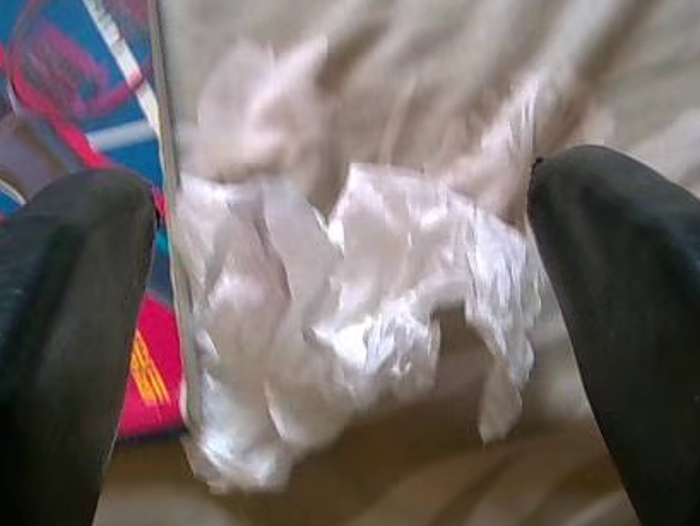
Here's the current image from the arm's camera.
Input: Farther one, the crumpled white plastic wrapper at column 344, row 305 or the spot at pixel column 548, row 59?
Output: The spot at pixel column 548, row 59
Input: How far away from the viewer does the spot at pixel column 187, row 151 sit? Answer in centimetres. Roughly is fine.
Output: 18 cm
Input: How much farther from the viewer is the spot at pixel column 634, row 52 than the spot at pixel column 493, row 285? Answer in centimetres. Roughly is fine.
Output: 3 cm
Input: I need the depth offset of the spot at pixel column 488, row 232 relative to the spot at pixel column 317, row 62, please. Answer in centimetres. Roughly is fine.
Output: -3 cm
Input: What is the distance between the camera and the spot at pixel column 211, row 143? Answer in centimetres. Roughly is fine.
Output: 18 cm
